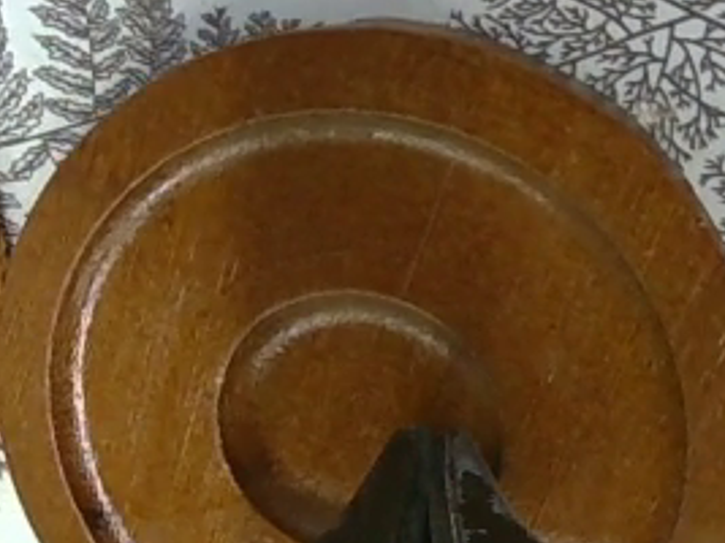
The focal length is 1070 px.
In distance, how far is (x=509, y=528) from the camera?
10.2 cm

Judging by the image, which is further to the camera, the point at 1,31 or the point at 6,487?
the point at 6,487

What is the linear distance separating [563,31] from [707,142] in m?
0.023

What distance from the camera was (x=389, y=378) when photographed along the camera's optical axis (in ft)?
0.473

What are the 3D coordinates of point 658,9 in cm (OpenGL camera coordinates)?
(3.7, 3.3, -13.2)

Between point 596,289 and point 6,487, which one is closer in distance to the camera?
point 596,289

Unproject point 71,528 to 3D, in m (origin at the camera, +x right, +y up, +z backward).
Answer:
(-0.043, -0.038, -0.160)

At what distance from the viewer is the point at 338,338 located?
14.4 centimetres

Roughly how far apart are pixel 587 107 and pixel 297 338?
1.94 inches

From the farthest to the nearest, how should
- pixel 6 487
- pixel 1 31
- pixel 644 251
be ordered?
pixel 6 487 > pixel 1 31 > pixel 644 251

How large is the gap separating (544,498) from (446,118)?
0.174ft

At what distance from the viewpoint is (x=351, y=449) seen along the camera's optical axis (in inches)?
5.86

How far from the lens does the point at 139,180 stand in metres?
0.145

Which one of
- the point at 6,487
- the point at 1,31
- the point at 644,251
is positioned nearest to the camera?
the point at 644,251

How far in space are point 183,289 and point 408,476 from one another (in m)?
0.045

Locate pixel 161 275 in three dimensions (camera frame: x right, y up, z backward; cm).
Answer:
(-2.7, -0.1, -14.8)

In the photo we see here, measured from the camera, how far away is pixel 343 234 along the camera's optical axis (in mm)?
140

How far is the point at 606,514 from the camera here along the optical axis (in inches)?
5.55

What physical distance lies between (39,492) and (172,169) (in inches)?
2.15

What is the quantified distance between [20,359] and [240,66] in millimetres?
54

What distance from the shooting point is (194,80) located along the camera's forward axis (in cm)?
14.0

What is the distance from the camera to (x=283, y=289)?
0.144 m

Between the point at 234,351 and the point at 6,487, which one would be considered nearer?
the point at 234,351
